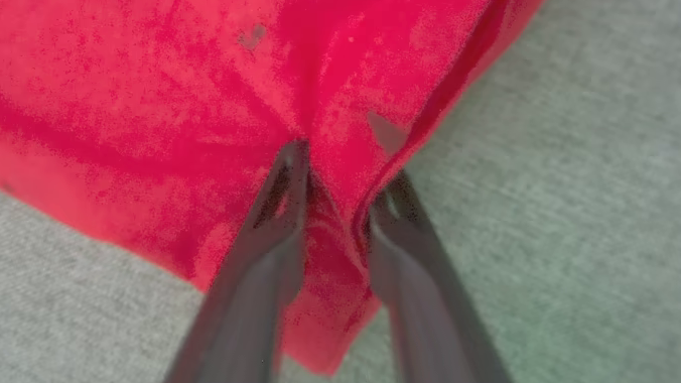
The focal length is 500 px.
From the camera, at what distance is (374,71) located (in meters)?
0.09

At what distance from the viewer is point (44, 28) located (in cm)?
9.3

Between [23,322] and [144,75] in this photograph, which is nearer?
[144,75]

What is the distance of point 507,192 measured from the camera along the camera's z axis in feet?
0.31

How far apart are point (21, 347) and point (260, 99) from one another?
0.270 ft

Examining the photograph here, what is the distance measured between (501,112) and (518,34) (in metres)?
0.01

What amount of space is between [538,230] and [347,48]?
50 millimetres

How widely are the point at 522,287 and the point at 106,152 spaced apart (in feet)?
0.28

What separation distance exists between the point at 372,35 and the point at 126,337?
0.274 ft

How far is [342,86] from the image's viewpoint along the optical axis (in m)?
0.09

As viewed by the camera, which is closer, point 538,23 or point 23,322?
point 538,23

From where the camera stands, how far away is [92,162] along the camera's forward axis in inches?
3.94

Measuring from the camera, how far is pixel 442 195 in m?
0.10

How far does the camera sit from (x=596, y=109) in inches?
3.49

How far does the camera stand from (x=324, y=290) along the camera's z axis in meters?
0.10

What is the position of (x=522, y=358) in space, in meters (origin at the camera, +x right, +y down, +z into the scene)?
(0.036, 0.033, 0.103)

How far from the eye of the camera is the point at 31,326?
0.11 m

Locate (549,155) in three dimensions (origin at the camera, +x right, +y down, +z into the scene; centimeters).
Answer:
(3.8, -0.7, 9.1)

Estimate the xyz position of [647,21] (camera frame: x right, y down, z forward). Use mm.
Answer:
(54, -30, 84)

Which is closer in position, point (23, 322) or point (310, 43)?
point (310, 43)
